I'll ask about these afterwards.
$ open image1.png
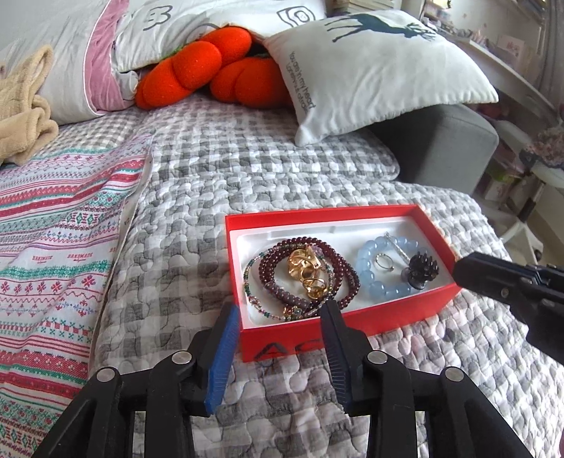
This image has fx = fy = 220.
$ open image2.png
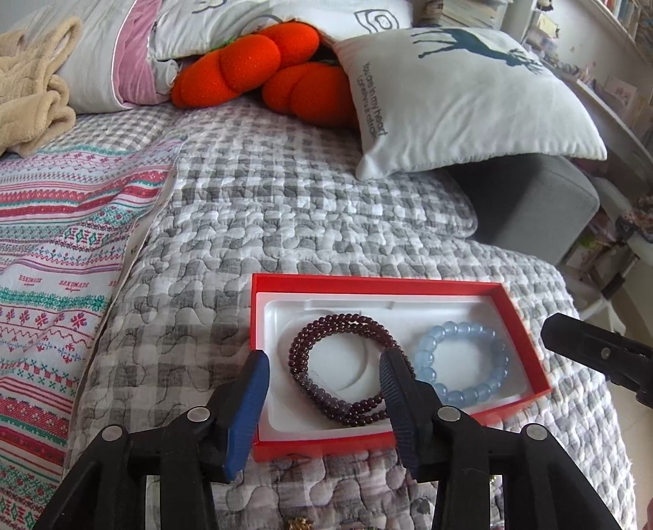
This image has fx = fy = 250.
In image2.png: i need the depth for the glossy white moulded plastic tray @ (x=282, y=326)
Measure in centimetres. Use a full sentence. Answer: The image puts the glossy white moulded plastic tray @ (x=282, y=326) at a depth of 16.7 centimetres.
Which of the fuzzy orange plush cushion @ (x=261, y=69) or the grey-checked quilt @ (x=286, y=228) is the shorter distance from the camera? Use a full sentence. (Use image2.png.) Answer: Of the fuzzy orange plush cushion @ (x=261, y=69) and the grey-checked quilt @ (x=286, y=228), nearest the camera position is the grey-checked quilt.
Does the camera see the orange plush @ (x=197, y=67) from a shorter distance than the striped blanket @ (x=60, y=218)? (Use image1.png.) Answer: no
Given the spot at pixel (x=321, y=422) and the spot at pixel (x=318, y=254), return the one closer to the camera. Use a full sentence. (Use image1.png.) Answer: Looking at the spot at pixel (x=321, y=422) and the spot at pixel (x=318, y=254), what sits nearer the lens is the spot at pixel (x=321, y=422).
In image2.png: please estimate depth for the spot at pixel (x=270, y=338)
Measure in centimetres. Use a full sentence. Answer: The distance from the camera to the spot at pixel (x=270, y=338) is 15.9 centimetres.
